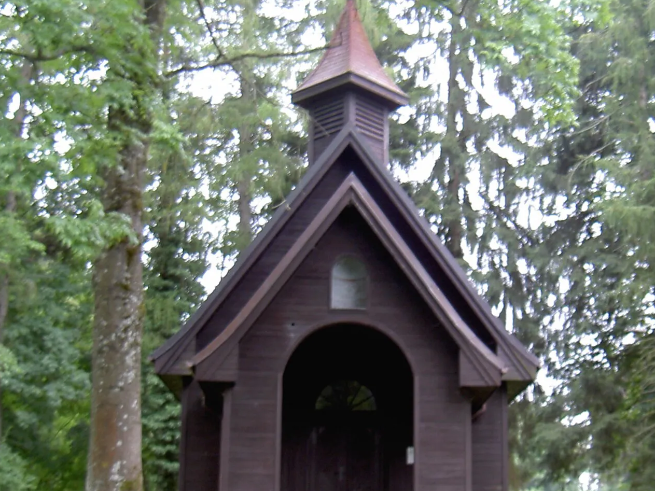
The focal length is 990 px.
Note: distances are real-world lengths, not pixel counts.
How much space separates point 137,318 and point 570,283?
61.1 ft

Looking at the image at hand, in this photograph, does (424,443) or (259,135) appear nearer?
(424,443)

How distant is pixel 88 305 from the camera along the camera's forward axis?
2826 centimetres

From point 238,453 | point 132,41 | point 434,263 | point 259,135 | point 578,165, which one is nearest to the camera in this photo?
point 132,41

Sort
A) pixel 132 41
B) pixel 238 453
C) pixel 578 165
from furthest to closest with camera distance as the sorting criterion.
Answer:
pixel 578 165
pixel 238 453
pixel 132 41

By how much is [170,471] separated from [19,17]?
18320 mm

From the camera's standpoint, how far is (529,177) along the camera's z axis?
92.7 feet

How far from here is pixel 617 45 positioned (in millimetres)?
26906

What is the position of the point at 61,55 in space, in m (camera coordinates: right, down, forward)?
(-2.88, -2.06, 11.12)

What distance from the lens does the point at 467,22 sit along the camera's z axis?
15.3 meters

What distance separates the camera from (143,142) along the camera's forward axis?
11.8 metres

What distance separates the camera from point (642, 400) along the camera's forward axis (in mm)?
26873

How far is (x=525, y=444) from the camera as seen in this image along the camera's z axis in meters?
28.0

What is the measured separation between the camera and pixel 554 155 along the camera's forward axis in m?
29.1

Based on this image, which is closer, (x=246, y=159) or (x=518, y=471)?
(x=246, y=159)

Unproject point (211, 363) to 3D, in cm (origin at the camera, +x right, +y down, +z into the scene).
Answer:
(-170, 174, 1466)

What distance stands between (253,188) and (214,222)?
2037mm

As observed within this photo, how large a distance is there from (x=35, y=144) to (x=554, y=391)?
811 inches

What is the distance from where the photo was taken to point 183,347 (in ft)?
54.4

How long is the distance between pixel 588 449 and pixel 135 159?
62.1 feet

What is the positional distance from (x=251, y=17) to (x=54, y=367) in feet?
38.4

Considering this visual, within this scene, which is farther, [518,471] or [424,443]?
[518,471]

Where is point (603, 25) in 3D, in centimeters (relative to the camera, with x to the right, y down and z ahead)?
(367, -292, 1323)
